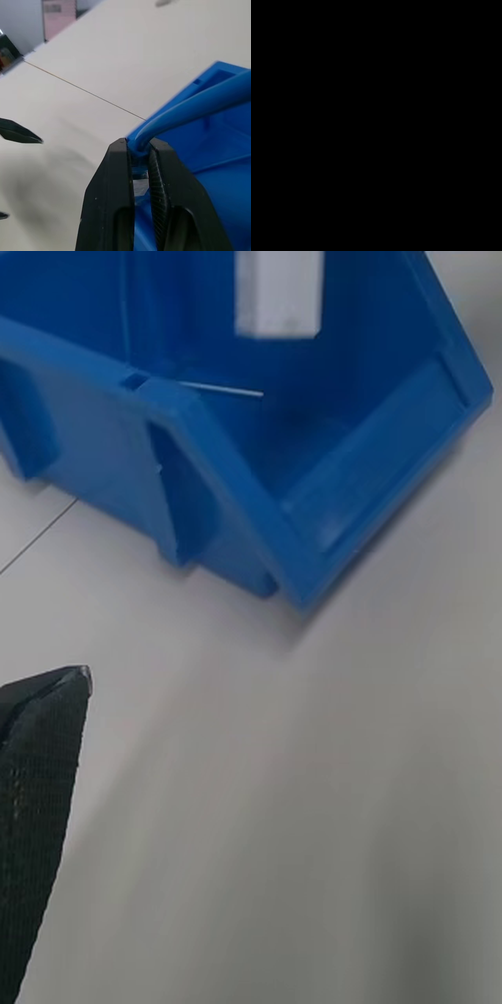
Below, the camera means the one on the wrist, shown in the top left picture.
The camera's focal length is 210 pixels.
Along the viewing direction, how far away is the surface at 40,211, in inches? The depth is 9.8 inches.
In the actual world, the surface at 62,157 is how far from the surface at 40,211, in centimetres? About 7.8 centimetres.
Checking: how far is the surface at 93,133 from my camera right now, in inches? Around 12.3 inches.
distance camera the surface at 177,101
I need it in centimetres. I'd say 17.9 centimetres.
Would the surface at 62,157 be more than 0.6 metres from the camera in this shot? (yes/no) No.
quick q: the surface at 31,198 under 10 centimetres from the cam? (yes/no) No.
